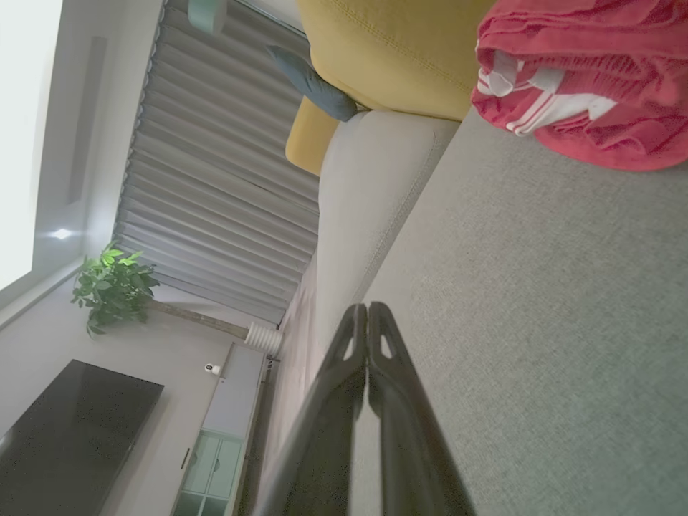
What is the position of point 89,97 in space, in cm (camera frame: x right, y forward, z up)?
(-224.0, 327.6, 140.7)

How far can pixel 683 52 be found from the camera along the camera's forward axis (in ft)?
0.335

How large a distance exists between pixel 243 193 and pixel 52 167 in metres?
1.613

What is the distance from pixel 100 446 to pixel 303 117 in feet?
8.878

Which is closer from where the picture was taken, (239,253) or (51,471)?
(51,471)

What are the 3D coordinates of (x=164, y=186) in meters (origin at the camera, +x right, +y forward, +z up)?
(-1.862, 3.835, 0.735)

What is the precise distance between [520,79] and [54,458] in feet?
9.999

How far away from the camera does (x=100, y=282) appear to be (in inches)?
127.91

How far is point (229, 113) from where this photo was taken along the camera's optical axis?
3.601 metres

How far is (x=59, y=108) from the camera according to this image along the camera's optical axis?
9.815 feet

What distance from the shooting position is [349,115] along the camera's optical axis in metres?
1.935

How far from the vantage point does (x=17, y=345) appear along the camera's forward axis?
9.195 ft

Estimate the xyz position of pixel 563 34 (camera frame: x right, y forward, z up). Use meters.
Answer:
(0.088, 0.140, 0.089)

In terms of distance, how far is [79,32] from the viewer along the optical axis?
285.0cm

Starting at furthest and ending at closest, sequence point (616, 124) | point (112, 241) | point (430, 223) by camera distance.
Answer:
point (112, 241)
point (430, 223)
point (616, 124)

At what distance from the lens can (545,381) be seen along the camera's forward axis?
0.167 m

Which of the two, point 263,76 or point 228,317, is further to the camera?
point 228,317

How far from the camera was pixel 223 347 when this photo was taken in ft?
12.107

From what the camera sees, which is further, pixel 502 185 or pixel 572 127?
pixel 502 185

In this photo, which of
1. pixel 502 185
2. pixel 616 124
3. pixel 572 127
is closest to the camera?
pixel 616 124

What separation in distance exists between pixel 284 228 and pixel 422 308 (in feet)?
12.658

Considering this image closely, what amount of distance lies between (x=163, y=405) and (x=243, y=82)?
297.4 cm

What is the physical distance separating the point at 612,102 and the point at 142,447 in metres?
3.175
